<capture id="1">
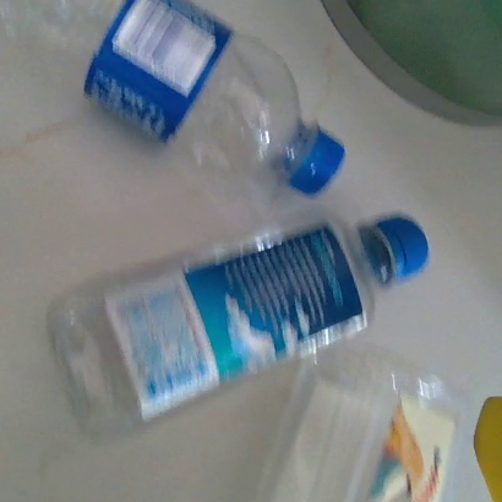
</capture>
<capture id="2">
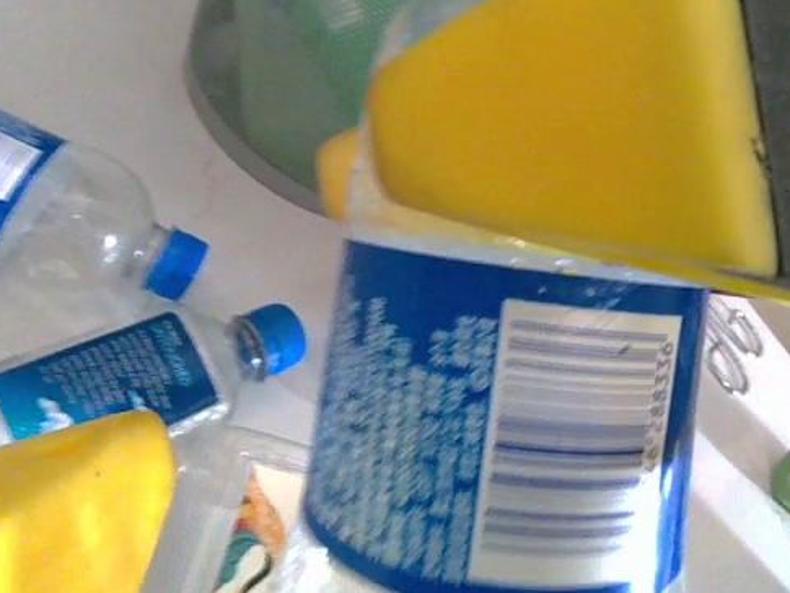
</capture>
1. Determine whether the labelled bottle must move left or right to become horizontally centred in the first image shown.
right
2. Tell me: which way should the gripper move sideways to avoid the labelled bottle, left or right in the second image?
right
